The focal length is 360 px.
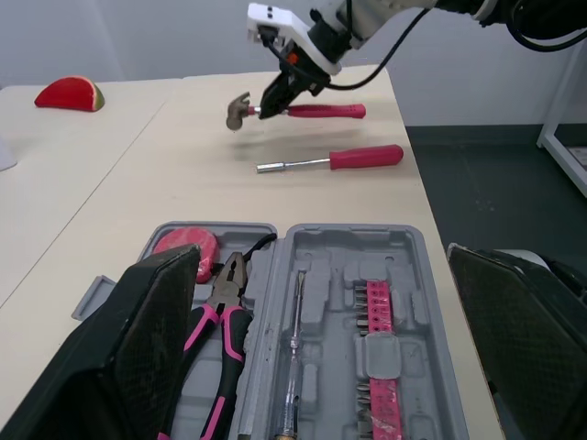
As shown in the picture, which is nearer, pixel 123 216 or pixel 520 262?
pixel 520 262

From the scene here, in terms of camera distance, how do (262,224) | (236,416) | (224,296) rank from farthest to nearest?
(262,224) > (224,296) > (236,416)

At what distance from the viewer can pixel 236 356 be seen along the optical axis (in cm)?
24.0

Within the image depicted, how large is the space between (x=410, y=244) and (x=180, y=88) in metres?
0.552

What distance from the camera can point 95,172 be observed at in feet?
1.547

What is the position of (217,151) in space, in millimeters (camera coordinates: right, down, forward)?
(-105, -93, 485)

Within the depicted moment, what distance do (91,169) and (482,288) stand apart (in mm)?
515

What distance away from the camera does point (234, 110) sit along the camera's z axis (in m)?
0.457

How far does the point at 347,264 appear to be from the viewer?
29.3 cm

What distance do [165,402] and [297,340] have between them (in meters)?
0.185

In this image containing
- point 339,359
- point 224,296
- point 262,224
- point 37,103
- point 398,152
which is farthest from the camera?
point 37,103

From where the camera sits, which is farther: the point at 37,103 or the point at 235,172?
the point at 37,103

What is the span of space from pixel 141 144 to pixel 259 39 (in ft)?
0.809

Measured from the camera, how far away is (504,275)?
0.076 meters

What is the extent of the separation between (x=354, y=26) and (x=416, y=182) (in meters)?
0.178

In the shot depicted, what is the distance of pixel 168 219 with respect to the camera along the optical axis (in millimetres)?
385

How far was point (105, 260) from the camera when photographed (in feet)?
1.140

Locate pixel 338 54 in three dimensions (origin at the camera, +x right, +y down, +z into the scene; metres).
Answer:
(0.047, -0.184, 0.396)

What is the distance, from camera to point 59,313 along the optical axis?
0.998 ft

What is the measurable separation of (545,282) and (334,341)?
204 millimetres

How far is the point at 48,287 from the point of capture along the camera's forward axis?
0.327 meters

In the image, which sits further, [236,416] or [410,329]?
[410,329]

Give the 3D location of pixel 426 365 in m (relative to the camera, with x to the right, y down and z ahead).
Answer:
(0.087, 0.096, 0.241)
